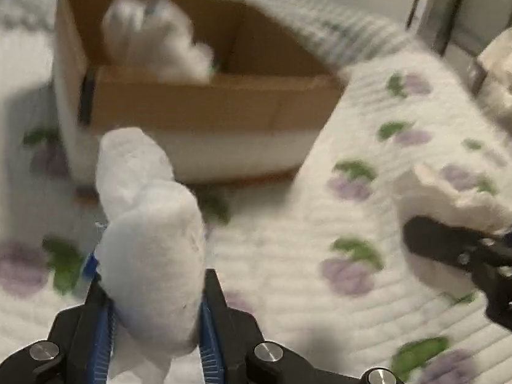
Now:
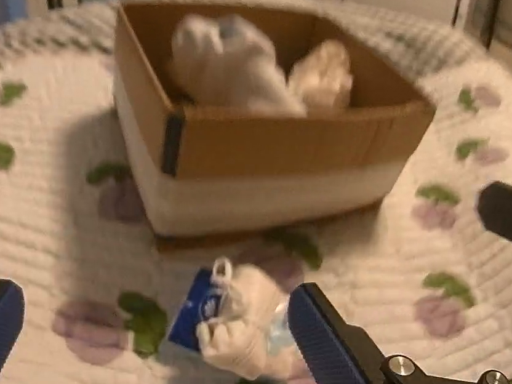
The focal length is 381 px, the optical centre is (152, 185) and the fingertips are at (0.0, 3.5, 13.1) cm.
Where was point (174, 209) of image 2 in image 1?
[89, 161]
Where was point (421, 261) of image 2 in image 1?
[332, 227]
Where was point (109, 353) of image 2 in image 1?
[31, 288]
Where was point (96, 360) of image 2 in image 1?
[19, 293]
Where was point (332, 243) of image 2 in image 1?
[242, 203]
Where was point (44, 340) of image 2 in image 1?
out of view
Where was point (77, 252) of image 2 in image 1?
[9, 201]
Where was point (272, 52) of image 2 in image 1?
[187, 29]
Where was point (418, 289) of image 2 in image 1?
[326, 251]
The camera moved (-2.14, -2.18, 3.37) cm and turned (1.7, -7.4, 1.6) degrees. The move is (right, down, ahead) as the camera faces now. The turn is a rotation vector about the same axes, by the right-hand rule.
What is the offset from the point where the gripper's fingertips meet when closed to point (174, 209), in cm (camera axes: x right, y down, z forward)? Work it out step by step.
Match in image 1: (89, 161)
Lens distortion: small
Corrected for the turn = (89, 161) rotated by (-1.7, 7.4, -1.6) degrees = (138, 174)
Disparity in x = 138 - 174 = -36 px
Pixels from centre = 138 - 152 = -14 px
Depth = (focal length * move right - pixels from centre * move ahead) / disparity = (381 * (-2.14) - (-14) * 3.37) / (-36) = (-815.34 - (-47.18)) / (-36) = -768.16 / (-36) = 21.3 cm
Right of the camera = (x - centre x) * depth / focal length = (174 - 152) * 21.3 / 381 = 1.2 cm
Down from the camera = (y - centre y) * depth / focal length = (209 - 185) * 21.3 / 381 = 1.3 cm
Offset = (right, down, depth) - fingertips = (1.2, 1.3, 21.3) - (0.0, 3.5, 13.1) = (1.2, -2.2, 8.2) cm
Between the fingers? no
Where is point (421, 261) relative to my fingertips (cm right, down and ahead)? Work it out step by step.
Match in image 1: (332, 227)
Lens distortion: too large to triangulate
Depth by eye ≈ 24.3 cm
Right of the camera ≈ 21.4 cm
Down from the camera ≈ 6.0 cm
Offset = (right, down, depth) - fingertips = (21.4, 6.0, 24.3) - (0.0, 3.5, 13.1) = (21.4, 2.5, 11.2) cm
Between the fingers? no
